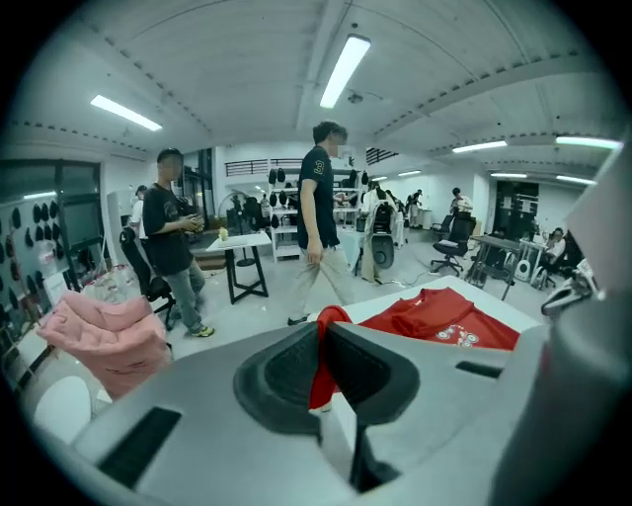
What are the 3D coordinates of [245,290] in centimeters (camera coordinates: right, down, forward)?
(-105.4, 58.2, 196.9)

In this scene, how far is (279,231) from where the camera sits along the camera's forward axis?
2.80 metres

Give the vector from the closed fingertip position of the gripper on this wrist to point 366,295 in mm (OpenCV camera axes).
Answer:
(618, 556, 1744)

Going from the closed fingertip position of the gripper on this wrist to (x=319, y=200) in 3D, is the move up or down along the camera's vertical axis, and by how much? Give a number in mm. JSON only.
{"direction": "up", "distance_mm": 362}

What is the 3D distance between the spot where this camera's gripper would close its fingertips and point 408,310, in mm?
462

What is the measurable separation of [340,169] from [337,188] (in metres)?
0.39

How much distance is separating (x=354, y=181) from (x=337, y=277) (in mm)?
2495

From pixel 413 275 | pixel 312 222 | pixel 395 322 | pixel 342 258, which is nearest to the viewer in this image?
pixel 395 322

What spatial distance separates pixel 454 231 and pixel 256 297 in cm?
363.0

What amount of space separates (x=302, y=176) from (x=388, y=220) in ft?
5.16

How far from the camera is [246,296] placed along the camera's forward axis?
5.960 ft

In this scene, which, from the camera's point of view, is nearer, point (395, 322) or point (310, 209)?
point (395, 322)

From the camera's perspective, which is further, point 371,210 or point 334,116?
point 334,116

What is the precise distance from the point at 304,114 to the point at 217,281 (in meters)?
3.19

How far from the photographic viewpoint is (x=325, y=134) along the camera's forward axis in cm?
89.5

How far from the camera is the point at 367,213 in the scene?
2091 millimetres

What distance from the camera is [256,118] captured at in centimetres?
209.7

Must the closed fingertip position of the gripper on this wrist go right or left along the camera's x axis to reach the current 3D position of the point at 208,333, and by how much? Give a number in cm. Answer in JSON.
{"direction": "left", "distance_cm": 107.3}

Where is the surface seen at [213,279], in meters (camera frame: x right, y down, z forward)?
(-1.805, 0.510, 2.225)

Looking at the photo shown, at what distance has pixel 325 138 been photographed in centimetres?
91.1

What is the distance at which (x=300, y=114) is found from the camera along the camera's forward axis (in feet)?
6.63

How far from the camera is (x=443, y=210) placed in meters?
4.23

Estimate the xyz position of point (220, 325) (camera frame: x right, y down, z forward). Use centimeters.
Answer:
(-102.6, 79.7, 129.3)

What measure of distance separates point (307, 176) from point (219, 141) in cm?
346.2

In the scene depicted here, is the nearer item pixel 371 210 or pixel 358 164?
pixel 371 210

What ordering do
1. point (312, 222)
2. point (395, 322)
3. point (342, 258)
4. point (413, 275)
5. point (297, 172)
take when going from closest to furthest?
point (395, 322), point (312, 222), point (342, 258), point (413, 275), point (297, 172)

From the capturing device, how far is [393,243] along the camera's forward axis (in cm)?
195.9
